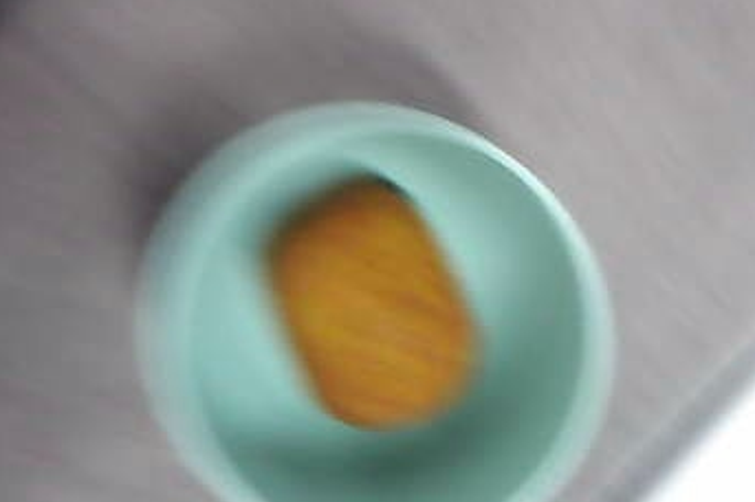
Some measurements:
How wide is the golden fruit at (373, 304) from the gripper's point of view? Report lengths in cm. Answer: Around 5.0 centimetres, I'd say.
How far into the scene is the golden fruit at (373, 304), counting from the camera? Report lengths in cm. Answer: Depth: 28.2 centimetres.
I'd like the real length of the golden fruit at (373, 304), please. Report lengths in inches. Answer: Looks like 2.9 inches.
